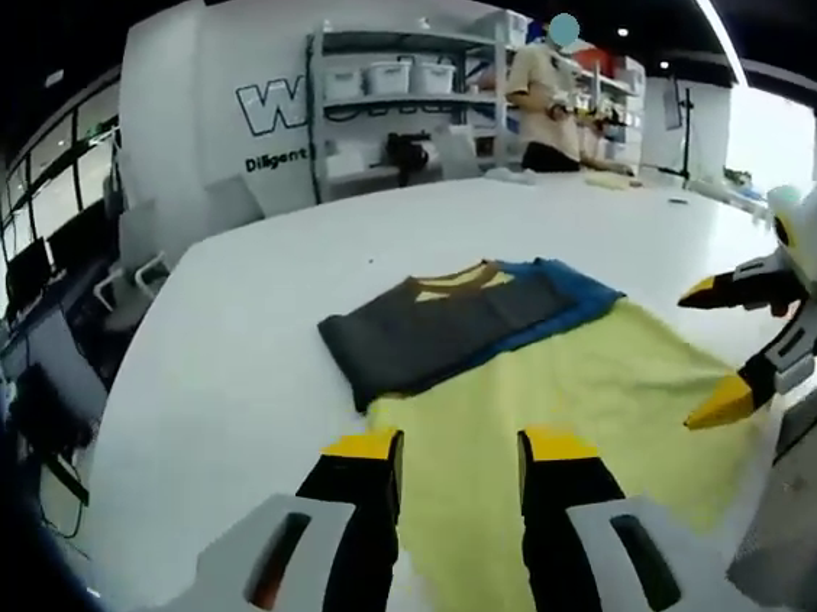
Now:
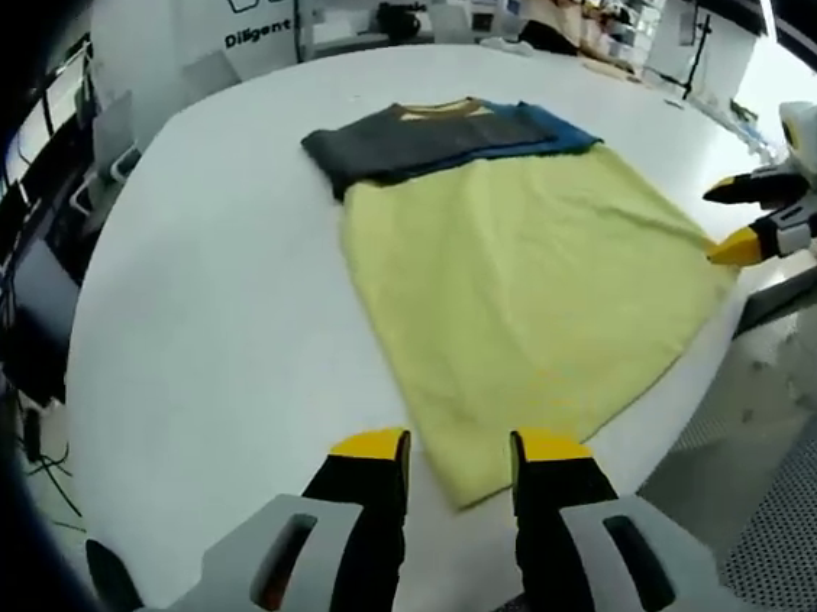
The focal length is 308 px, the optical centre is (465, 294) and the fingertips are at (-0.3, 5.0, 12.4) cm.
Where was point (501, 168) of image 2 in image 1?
[526, 359]
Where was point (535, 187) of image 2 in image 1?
[562, 376]
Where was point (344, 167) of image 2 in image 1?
[365, 375]
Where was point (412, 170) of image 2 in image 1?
[434, 376]
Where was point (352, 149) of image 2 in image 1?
[372, 349]
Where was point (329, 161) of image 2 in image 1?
[349, 364]
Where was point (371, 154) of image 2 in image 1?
[392, 357]
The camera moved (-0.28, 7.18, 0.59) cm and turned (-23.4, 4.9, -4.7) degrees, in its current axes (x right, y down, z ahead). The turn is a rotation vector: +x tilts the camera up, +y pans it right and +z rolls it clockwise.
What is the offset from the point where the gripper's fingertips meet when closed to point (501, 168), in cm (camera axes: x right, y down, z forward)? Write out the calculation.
In image 1: (526, 359)
Lens distortion: too large to triangulate
Depth ≈ 28.4 cm
Right of the camera ≈ 3.6 cm
Down from the camera ≈ -12.5 cm
Offset = (right, down, depth) - fingertips = (3.6, -12.5, 28.4) - (-0.3, 5.0, 12.4) = (3.9, -17.5, 16.0) cm
Is that point where the fingertips would close? no
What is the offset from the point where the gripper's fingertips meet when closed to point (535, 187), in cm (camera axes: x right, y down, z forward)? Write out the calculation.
In image 1: (562, 376)
Lens distortion: too large to triangulate
Depth ≈ 27.3 cm
Right of the camera ≈ 6.6 cm
Down from the camera ≈ -10.2 cm
Offset = (right, down, depth) - fingertips = (6.6, -10.2, 27.3) - (-0.3, 5.0, 12.4) = (6.9, -15.2, 14.9) cm
Is that point where the fingertips would close? no
